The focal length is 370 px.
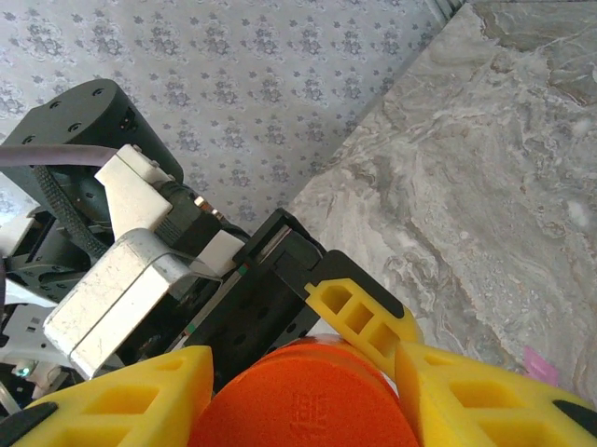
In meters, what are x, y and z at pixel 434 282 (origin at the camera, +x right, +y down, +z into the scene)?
(0.163, 0.071, 0.441)

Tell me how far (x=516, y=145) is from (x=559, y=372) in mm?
269

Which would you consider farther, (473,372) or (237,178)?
(237,178)

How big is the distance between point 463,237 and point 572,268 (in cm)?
11.8

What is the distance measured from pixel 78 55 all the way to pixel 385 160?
1.727 ft

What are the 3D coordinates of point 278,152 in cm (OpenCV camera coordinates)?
(-4.5, -15.2, 77.0)

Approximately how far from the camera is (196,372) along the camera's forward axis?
3.06 inches

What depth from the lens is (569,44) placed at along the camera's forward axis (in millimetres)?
468

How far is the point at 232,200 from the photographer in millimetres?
790

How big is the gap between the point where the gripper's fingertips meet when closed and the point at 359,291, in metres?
0.044

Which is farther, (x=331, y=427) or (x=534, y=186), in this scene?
(x=534, y=186)

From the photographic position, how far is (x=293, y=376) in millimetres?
77

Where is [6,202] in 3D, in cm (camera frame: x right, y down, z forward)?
(-51.5, -3.8, 63.3)

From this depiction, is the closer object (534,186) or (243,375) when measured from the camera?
(243,375)

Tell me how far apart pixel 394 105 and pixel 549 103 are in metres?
0.273

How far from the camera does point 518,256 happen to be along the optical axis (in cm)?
38.5

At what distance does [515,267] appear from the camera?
38.2 cm

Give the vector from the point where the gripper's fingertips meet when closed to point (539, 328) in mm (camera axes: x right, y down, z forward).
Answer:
(225, 63, 246)

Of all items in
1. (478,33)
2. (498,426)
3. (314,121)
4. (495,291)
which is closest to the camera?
(498,426)

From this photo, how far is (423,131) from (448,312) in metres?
0.304

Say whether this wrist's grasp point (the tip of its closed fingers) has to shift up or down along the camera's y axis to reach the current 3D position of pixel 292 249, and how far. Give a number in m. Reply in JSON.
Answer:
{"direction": "up", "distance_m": 0.025}

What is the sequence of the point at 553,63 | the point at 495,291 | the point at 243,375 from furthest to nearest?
the point at 553,63, the point at 495,291, the point at 243,375

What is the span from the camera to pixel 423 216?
0.499 metres

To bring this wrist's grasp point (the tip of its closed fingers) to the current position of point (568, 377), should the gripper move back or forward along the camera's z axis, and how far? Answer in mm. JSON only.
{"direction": "forward", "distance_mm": 214}

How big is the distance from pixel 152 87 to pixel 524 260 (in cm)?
62.1

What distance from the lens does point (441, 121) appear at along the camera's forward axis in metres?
0.566

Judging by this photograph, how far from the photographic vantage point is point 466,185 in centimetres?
47.4
